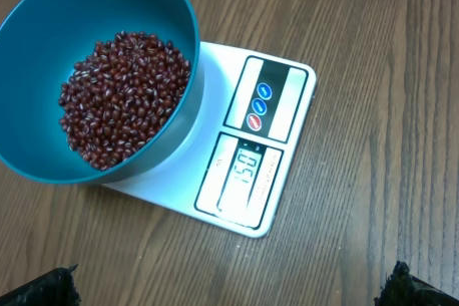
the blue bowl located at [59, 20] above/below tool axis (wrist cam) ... up by 6.8 cm
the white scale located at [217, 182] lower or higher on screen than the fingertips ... higher
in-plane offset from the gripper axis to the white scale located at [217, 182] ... left by 1.4 cm, down by 5.2 cm
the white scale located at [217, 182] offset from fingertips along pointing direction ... 16.5 cm
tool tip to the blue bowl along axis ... 22.0 cm
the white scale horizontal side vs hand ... left
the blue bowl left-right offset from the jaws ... left by 14.4 cm
